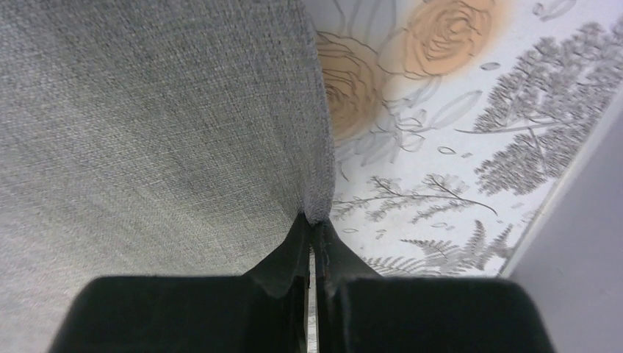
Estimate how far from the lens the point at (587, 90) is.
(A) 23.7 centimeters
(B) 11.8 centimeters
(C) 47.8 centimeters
(B)
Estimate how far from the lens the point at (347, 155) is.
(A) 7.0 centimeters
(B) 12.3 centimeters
(B)
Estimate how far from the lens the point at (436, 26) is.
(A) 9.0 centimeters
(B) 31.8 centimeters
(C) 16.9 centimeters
(A)
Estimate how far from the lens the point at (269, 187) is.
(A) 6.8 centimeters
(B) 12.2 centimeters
(B)
